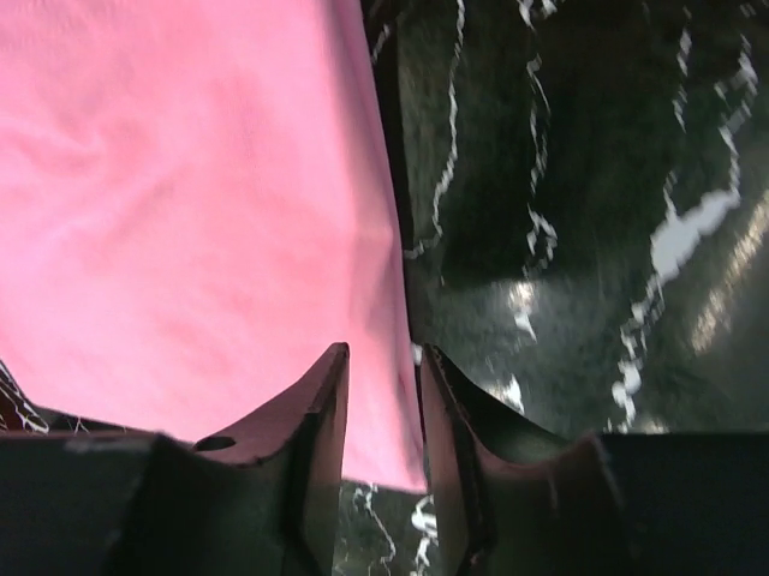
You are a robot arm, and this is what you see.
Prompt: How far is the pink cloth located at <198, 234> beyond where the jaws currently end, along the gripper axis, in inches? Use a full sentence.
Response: In the pointing direction, the distance still to close between the jaws and the pink cloth located at <198, 234> is 1.8 inches.

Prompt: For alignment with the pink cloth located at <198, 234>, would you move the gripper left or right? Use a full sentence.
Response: With respect to the fingers, the pink cloth located at <198, 234> is located on the left.

